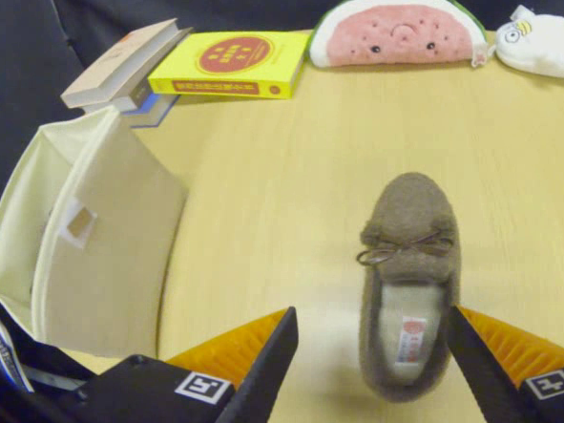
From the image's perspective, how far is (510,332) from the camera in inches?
3.71

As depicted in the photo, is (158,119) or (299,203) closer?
(299,203)

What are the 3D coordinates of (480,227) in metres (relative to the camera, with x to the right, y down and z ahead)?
(0.198, 0.024, 0.265)

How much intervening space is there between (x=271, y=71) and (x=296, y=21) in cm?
37.5

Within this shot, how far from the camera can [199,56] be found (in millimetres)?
484

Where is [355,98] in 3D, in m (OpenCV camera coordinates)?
(0.104, -0.194, 0.424)

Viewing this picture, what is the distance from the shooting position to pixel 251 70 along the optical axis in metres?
0.448

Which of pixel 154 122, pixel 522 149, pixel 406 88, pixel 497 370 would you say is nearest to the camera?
pixel 497 370

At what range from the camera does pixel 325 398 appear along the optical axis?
0.727 ft

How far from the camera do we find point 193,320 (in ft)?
0.979

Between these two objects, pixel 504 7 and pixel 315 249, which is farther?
pixel 504 7

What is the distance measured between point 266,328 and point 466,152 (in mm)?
333

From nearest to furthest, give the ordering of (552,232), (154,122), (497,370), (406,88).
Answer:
(497,370) < (552,232) < (406,88) < (154,122)

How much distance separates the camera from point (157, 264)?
0.329 m

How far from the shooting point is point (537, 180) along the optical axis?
10.66 inches

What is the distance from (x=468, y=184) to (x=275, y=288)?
246 mm

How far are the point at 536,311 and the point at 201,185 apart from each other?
41.4 cm

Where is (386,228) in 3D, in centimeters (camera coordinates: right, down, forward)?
(8.0, 1.6, 22.7)

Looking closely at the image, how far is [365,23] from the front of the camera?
0.377 metres

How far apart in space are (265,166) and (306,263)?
15.6cm

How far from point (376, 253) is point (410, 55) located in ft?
1.274

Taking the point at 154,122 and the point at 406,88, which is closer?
the point at 406,88

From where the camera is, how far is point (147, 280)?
0.306 meters
